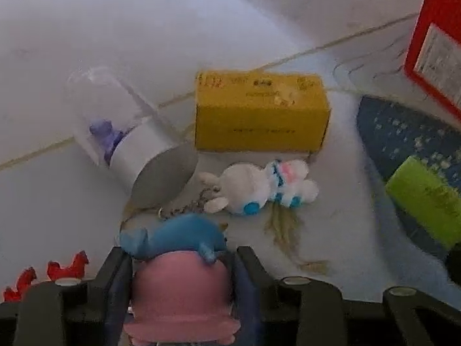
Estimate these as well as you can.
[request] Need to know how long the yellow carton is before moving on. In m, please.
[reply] The estimated length of the yellow carton is 0.069 metres.
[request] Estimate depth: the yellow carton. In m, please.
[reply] The distance from the camera to the yellow carton is 0.244 metres.
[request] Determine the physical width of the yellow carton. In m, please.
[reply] The yellow carton is approximately 0.042 metres in width.
